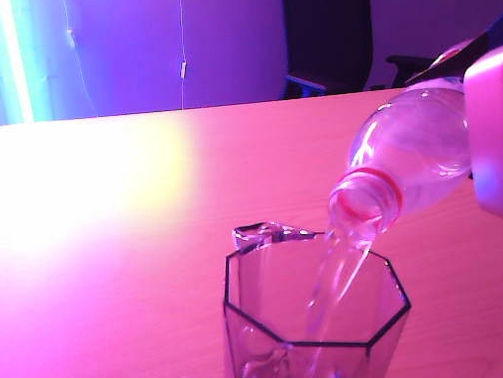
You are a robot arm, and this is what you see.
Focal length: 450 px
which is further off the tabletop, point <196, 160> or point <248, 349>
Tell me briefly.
It's point <248, 349>.
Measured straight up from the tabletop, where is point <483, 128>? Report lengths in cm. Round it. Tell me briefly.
It's 16 centimeters up.
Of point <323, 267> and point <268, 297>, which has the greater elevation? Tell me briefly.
Point <323, 267> is higher.
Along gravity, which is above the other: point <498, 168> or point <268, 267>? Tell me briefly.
Point <498, 168> is higher.
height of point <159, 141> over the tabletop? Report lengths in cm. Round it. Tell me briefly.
It's 0 centimeters up.
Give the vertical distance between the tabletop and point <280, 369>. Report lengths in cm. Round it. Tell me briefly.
It's 9 centimeters up.
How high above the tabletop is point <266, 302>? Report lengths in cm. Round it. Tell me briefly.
It's 6 centimeters up.
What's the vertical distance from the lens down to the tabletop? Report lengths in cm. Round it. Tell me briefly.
The camera is at 23 centimeters.
